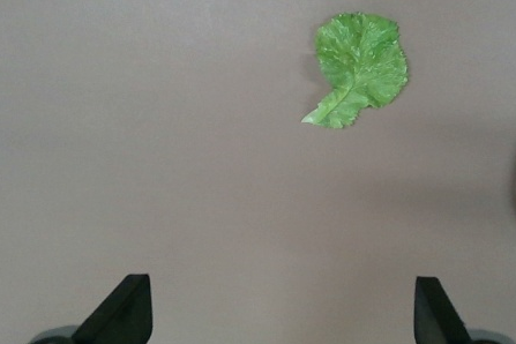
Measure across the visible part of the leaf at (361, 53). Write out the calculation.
True size ≈ 14.3 cm
Endpoints: (351, 123), (368, 14)
Size in pixels = √((368 − 351)² + (123 − 14)²) = 110 px
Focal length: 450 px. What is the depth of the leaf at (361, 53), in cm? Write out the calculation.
Distance = focal length × true size ÷ size in pixels = 450 × 14.3 ÷ 110 = 58.5 cm
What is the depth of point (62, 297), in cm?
68.2
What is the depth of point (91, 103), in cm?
62.2
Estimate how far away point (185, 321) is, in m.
0.674
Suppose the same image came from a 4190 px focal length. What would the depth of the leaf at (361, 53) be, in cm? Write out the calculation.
Distance = focal length × true size ÷ size in pixels = 4190 × 14.3 ÷ 110 = 544.7 cm
